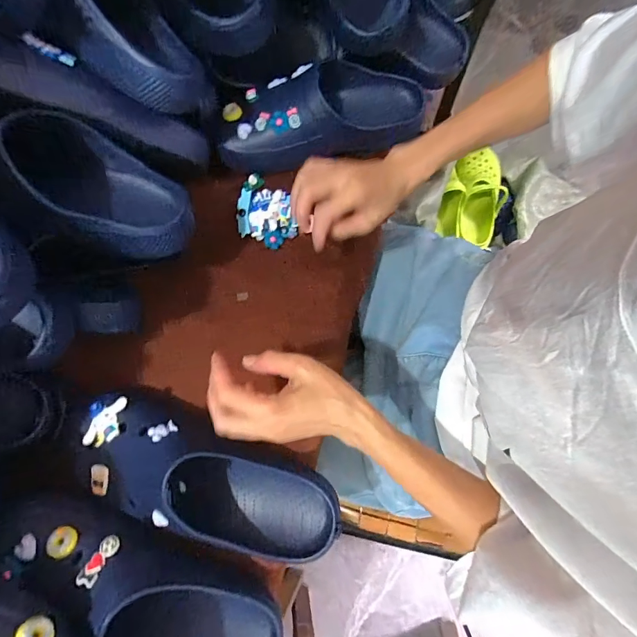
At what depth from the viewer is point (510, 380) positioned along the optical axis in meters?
0.289

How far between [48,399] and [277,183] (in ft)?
1.248

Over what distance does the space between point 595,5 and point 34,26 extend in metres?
1.907

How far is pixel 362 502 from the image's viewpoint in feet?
1.992

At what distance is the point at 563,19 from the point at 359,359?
1.577 metres

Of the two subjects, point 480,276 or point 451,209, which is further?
point 451,209

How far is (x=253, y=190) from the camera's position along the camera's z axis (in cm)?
53.3

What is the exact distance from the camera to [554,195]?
43.36 inches

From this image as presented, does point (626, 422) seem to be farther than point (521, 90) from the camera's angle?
No

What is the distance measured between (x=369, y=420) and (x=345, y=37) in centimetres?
51.8

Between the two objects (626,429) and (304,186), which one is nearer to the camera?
(626,429)

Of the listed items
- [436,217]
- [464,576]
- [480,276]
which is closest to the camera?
[464,576]

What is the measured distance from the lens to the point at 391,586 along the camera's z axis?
3.380 ft

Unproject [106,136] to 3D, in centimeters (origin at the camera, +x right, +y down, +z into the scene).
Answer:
(-22.1, -19.0, 41.1)

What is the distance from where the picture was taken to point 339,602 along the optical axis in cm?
101.3

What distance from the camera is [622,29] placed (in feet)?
1.121

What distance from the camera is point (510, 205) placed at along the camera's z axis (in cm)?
113.9

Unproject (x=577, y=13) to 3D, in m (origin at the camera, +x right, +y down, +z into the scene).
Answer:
(0.934, -1.099, 1.424)

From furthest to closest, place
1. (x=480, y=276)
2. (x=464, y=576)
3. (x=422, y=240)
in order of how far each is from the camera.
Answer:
(x=422, y=240) > (x=480, y=276) > (x=464, y=576)

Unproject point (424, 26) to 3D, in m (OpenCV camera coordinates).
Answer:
(0.149, -0.413, 0.559)

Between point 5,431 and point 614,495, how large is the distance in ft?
1.652

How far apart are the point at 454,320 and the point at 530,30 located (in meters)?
1.428

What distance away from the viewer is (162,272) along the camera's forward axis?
0.478 m
